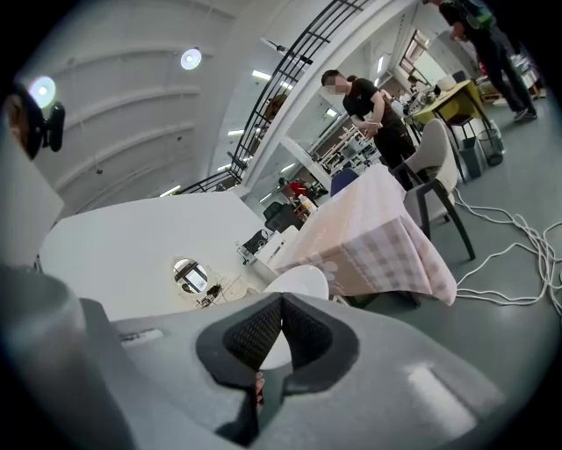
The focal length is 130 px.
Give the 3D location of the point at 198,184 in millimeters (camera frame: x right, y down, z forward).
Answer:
(-2727, -1346, 3798)

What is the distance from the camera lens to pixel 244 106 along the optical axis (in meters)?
3.195

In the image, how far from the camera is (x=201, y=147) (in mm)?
4034

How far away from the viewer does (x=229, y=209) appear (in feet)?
7.814

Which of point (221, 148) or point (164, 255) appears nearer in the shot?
point (164, 255)

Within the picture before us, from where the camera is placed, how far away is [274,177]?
4.961 meters

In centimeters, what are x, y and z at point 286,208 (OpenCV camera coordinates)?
(7.1, -25.5, 199.8)

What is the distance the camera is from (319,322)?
2.45 inches

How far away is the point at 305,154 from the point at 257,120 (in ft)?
5.870

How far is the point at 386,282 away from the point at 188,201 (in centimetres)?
268.0

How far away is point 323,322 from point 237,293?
175.1 cm

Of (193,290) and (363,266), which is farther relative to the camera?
(193,290)

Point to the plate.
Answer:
(298, 284)

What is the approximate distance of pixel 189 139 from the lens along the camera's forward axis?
3.561 metres

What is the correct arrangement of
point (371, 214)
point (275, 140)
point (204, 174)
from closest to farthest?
point (371, 214)
point (275, 140)
point (204, 174)

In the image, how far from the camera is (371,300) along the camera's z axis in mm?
801

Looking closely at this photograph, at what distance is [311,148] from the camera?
309.7 centimetres

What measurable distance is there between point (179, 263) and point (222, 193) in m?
1.477
